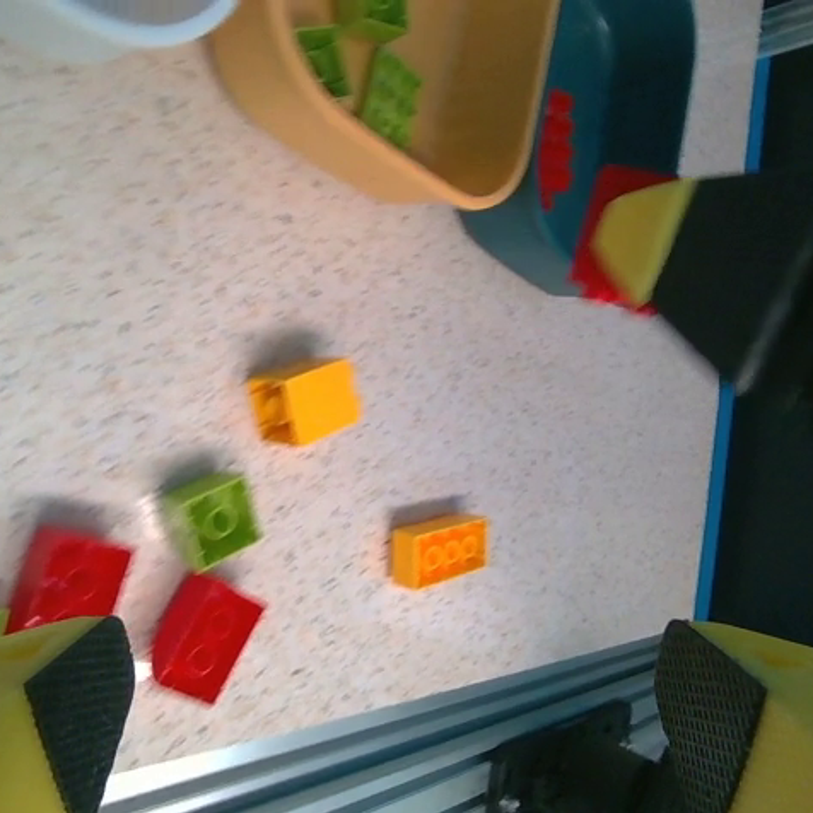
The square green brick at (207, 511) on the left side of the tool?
Yes.
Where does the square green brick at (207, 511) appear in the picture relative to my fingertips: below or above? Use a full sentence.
In the picture, the square green brick at (207, 511) is above the fingertips.
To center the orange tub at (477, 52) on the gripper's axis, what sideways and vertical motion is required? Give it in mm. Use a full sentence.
To center the orange tub at (477, 52) on the tool axis, the gripper moves 44 millimeters to the right and 83 millimeters up.
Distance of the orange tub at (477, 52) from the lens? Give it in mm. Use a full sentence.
The depth of the orange tub at (477, 52) is 369 millimeters.
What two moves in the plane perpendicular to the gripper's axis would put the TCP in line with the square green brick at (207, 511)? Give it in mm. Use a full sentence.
Aligning the claw with the square green brick at (207, 511) in the tool frame takes 78 millimeters to the left and 91 millimeters down.
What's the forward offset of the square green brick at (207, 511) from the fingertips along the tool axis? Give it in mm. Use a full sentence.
Along the tool axis, the square green brick at (207, 511) sits beyond the tool tip by 159 millimeters.
